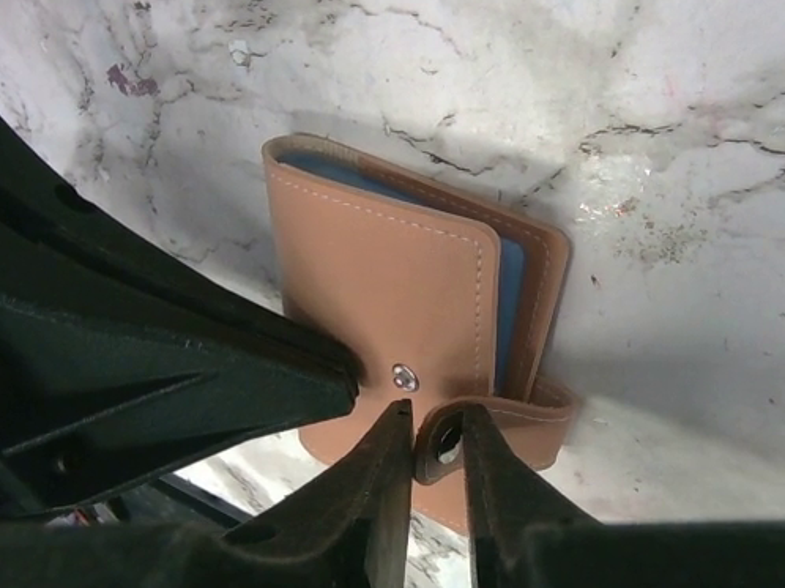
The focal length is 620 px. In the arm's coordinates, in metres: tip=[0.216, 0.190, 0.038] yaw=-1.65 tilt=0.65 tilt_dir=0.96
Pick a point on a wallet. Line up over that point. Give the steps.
Wallet: pixel (437, 282)
Spot straight below the gripper: (440, 416)
Error right in the image ≈ -0.003 m
Error up in the image ≈ 0.033 m
Image right, in the arm's axes = (cos(yaw), sin(yaw)) = (cos(-1.65), sin(-1.65)) = (-0.079, -0.997)
Image up, in the arm's axes = (-sin(yaw), cos(yaw)) = (0.997, -0.079)
Move = error right · image right + error up · image up = -0.003 · (-0.079, -0.997) + 0.033 · (0.997, -0.079) = (0.033, 0.000) m
Target = tip + move = (0.216, 0.190) + (0.033, 0.000) = (0.249, 0.190) m
Distance to move = √(0.033² + 0.000²) = 0.033 m
Already lined up (within 0.02 m)? 0.033 ≥ 0.02, so no
